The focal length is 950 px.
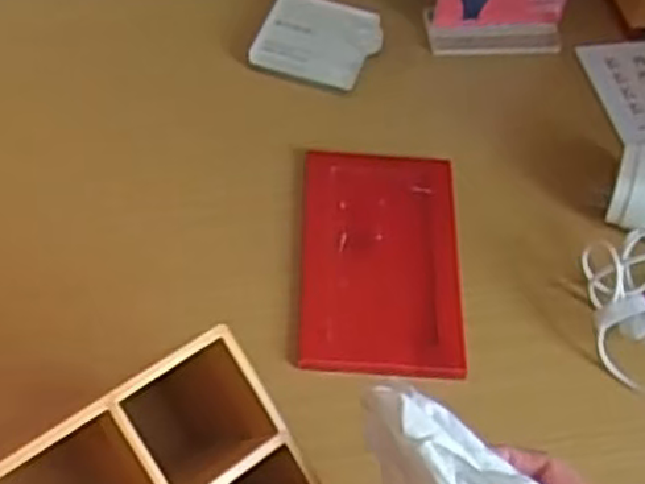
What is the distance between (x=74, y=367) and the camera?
0.581 metres

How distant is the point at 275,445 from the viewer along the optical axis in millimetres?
413

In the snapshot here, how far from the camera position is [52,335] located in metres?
0.592

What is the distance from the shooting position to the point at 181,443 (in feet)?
1.582

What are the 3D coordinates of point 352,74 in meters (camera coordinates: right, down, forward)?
(0.021, -0.119, 0.680)

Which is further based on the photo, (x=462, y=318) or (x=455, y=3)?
(x=455, y=3)

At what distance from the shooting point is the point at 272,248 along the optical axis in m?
0.608

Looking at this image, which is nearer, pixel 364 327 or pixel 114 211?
pixel 364 327

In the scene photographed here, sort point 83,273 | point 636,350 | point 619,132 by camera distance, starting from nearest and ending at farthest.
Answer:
point 636,350 → point 83,273 → point 619,132

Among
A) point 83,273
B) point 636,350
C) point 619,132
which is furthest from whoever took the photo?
point 619,132

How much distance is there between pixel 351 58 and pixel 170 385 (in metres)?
0.302

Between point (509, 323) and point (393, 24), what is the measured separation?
0.258m

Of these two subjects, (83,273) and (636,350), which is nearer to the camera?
(636,350)

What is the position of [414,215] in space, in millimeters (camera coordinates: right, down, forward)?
(60, -17, 621)

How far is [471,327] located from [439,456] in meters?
0.221

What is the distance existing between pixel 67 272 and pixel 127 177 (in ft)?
0.268

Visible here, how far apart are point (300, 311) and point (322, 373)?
4.4 centimetres

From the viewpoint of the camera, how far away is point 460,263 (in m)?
0.608

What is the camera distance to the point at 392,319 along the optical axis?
0.571 meters

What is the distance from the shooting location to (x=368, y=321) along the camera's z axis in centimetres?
56.9

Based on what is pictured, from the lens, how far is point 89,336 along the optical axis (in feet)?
1.941

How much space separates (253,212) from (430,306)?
0.134 m

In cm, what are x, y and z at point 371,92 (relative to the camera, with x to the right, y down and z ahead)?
(3.4, -10.5, 67.6)
